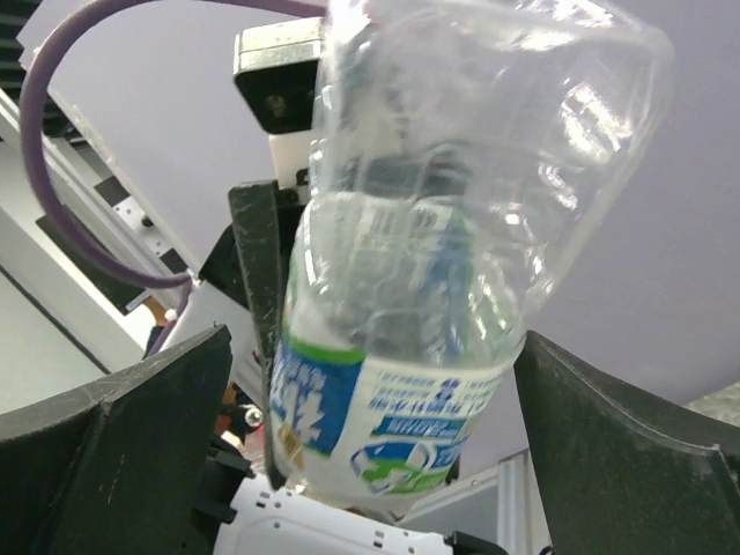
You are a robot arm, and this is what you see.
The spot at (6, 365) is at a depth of 303.5 cm.
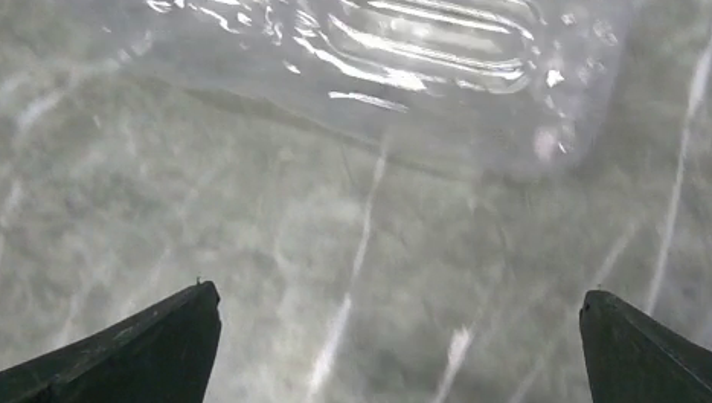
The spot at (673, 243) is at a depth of 20.8 cm.
